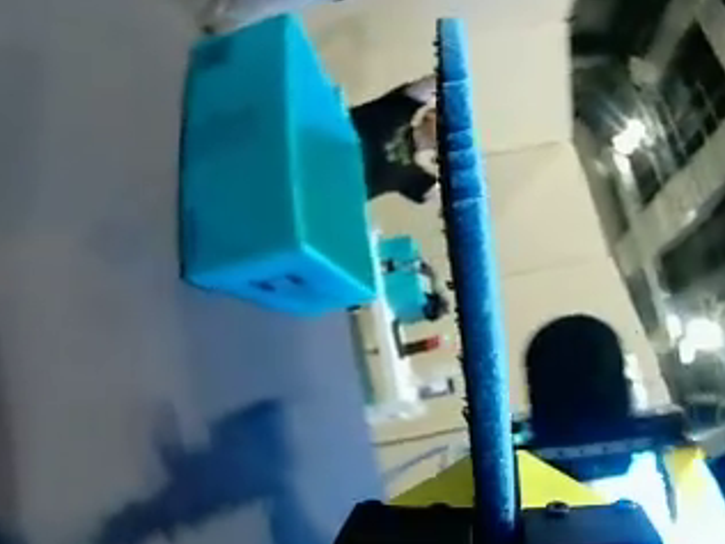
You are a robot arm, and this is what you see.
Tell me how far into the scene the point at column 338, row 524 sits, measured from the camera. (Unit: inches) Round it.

approx. 28 inches

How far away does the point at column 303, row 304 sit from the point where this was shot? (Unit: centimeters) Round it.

approx. 72 centimeters

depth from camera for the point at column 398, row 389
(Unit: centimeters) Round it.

approx. 189 centimeters

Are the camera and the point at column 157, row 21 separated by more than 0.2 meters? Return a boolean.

true

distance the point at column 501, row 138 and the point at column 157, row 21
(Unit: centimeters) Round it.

approx. 263 centimeters

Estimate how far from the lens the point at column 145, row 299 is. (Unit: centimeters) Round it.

approx. 42 centimeters

